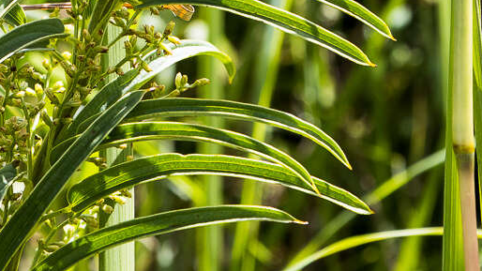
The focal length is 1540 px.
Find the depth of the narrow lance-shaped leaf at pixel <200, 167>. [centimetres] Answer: 34.9 cm
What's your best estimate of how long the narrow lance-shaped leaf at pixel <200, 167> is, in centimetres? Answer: 6.6 cm
